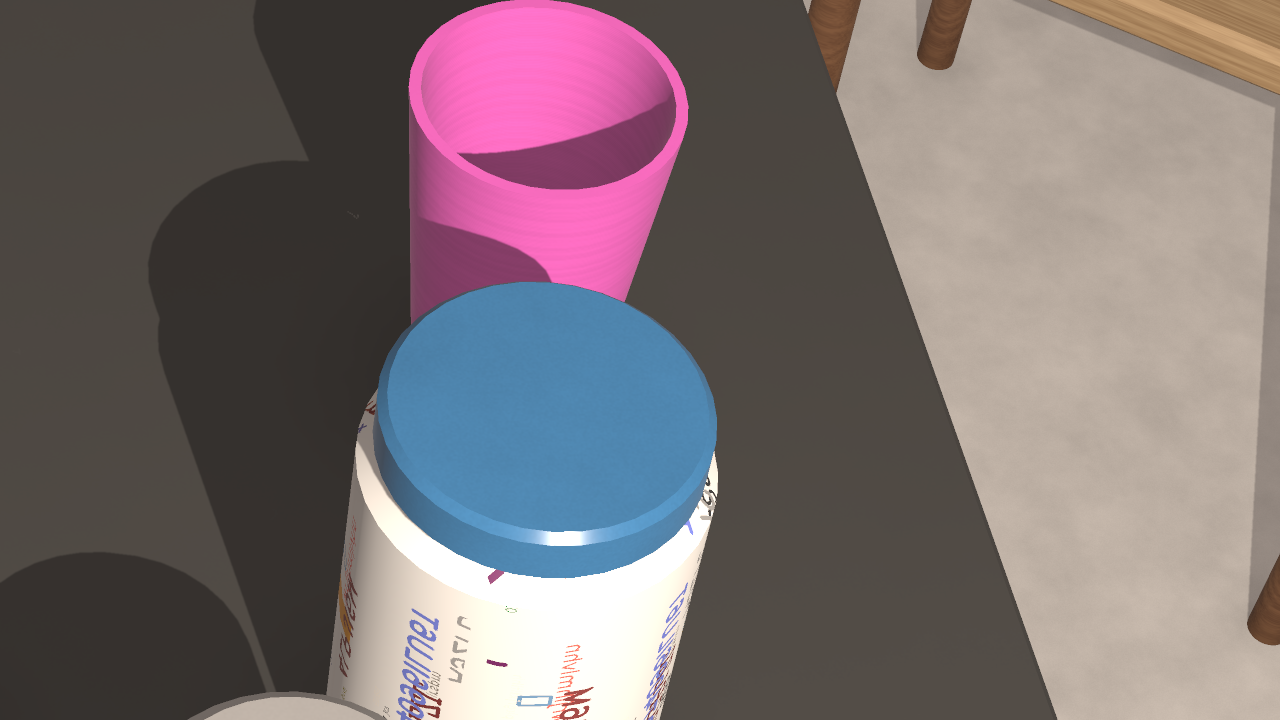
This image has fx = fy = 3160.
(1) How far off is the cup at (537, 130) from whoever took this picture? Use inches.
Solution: ~32.3 inches.
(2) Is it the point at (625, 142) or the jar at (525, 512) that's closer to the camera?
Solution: The jar at (525, 512).
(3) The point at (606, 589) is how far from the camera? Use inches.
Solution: ~25.7 inches.
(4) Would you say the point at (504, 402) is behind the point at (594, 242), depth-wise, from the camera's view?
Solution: No.
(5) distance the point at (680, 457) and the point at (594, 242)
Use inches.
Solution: ~4.9 inches.
